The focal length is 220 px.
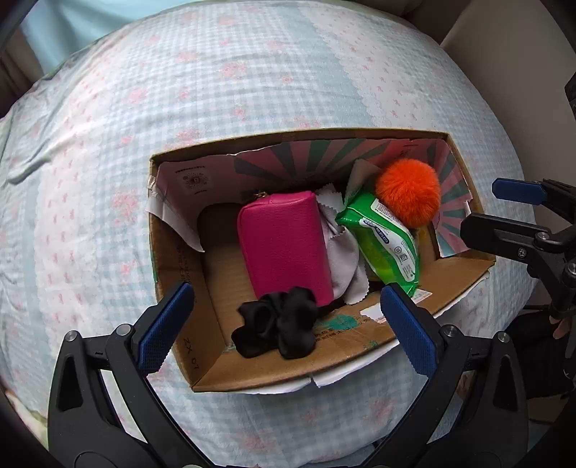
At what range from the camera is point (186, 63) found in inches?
11.38

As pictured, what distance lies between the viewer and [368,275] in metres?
0.21

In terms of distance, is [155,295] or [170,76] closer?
[155,295]

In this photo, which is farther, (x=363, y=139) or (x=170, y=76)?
(x=170, y=76)

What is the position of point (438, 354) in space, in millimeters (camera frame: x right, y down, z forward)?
(54, 48, 55)

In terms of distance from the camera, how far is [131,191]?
0.751ft

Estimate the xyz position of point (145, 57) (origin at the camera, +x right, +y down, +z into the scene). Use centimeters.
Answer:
(-29.0, -32.9, 28.6)

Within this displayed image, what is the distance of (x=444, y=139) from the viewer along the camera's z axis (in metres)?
0.21

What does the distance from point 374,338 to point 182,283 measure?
0.429 feet

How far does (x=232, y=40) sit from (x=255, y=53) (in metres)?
0.07

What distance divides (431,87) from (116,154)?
63.0 centimetres

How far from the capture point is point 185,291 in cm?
10.1

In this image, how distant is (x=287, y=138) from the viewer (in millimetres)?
168

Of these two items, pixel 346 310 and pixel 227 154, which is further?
pixel 346 310

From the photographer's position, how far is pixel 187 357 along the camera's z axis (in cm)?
11.5

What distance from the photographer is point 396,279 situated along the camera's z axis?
18.5 cm

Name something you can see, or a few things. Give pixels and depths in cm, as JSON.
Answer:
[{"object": "black scrunchie", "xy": [279, 333], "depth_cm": 14.1}]

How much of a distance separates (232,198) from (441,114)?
0.45 meters
